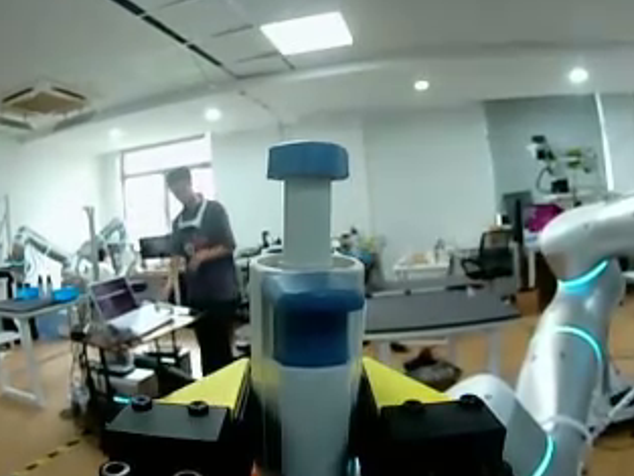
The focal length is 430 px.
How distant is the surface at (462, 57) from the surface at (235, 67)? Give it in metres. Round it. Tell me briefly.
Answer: Somewhere around 2.0 m.
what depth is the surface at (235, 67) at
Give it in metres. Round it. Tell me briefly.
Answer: I'd say 3.6 m.
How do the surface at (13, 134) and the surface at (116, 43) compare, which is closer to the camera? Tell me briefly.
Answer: Looks like the surface at (116, 43).
